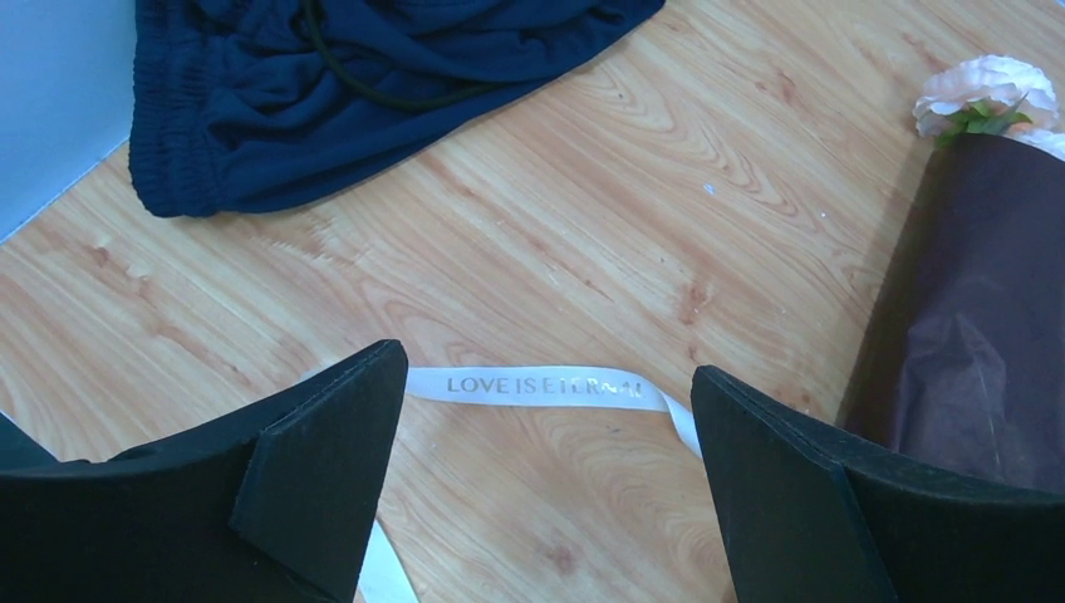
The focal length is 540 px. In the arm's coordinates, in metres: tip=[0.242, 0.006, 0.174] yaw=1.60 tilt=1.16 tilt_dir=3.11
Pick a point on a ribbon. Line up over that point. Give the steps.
Ribbon: pixel (494, 386)
Going straight down, the gripper lands at: (495, 419)
Offset right in the picture ≈ -0.002 m
Offset up in the picture ≈ 0.018 m
Picture right, in the arm's axes = (cos(yaw), sin(yaw)) = (cos(1.60), sin(1.60)) = (-0.029, 1.000)
Picture up, in the arm's axes = (-sin(yaw), cos(yaw)) = (-1.000, -0.029)
Move = offset right * picture right + offset up * picture up = -0.002 * (-0.029, 1.000) + 0.018 * (-1.000, -0.029) = (-0.018, -0.003) m
New position = tip + move = (0.242, 0.006) + (-0.018, -0.003) = (0.224, 0.003) m
Length of the move = sqrt((-0.018)^2 + (-0.003)^2) = 0.018 m
Lined up to begin with (within 0.02 m)? 0.018 < 0.02, so yes
